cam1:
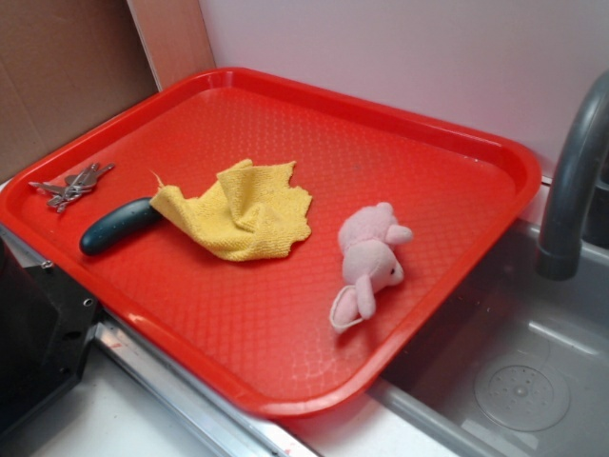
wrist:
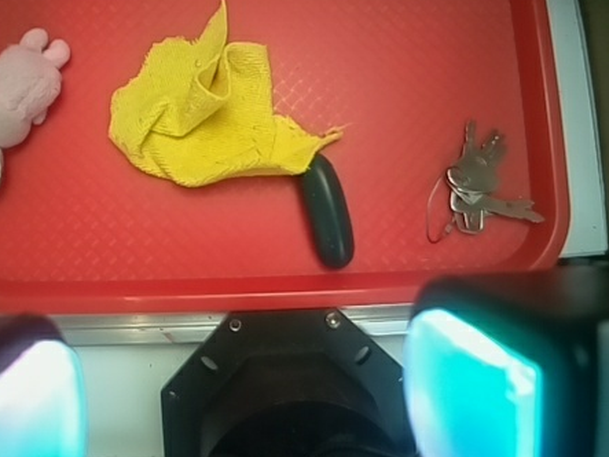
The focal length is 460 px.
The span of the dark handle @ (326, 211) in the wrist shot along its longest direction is 2.8 inches.
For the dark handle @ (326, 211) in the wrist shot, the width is 1.0 inches.
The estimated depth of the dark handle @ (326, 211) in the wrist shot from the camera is 11.1 inches.
